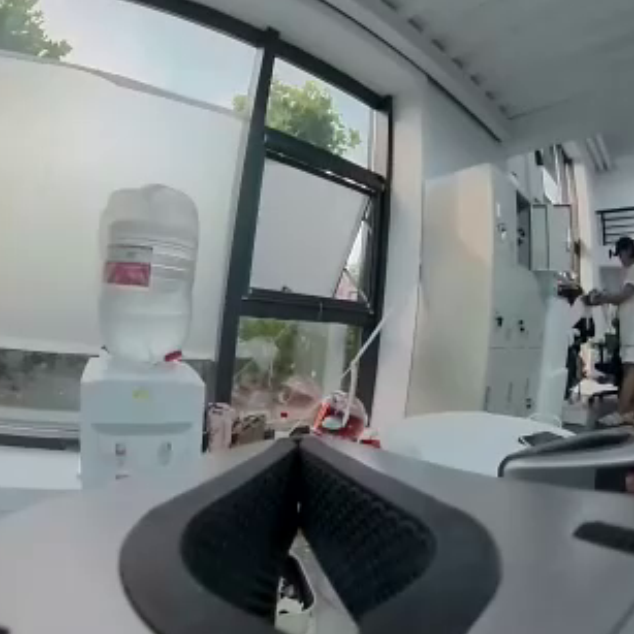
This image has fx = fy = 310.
Prompt: Grasp planning: width of the bottle at x=147, y=228? No need to be exact. Spell it out.
Response: Twenty-two centimetres.

